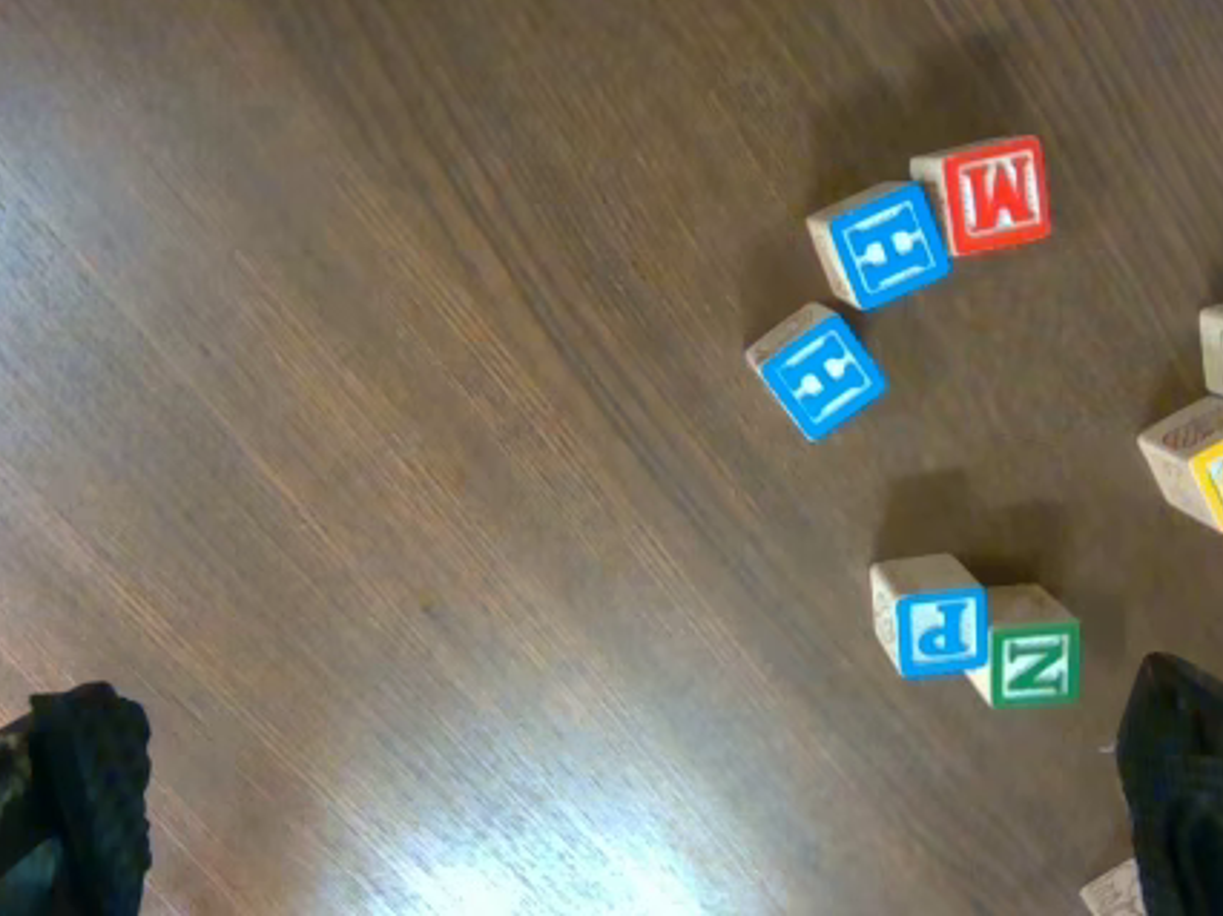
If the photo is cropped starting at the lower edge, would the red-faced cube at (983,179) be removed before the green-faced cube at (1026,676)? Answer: no
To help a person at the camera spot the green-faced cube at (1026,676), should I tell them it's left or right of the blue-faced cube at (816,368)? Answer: right
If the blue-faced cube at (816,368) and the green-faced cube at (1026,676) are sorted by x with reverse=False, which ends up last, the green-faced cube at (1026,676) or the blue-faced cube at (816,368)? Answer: the green-faced cube
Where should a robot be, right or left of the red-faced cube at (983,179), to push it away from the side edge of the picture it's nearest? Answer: right
